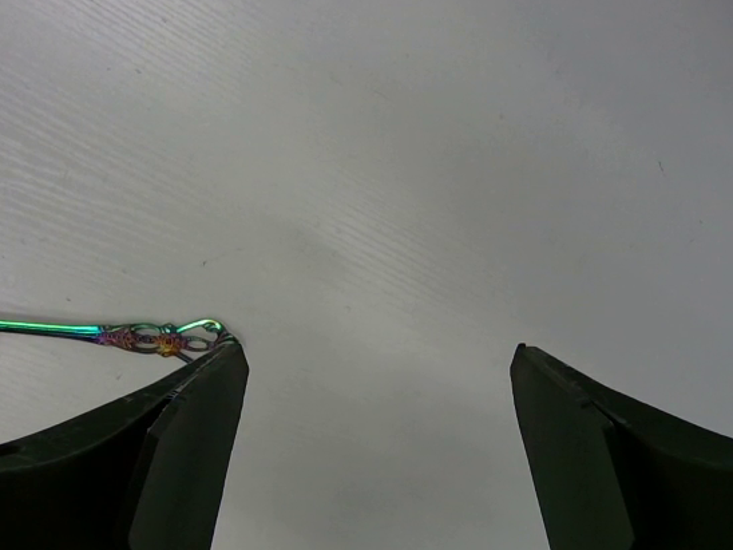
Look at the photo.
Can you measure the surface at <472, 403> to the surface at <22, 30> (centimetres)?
about 28.4 centimetres

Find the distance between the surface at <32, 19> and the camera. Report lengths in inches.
about 8.8 inches

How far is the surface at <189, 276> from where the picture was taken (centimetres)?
about 25.5 centimetres

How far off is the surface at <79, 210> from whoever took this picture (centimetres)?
about 23.9 centimetres

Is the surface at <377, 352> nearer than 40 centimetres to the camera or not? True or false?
true

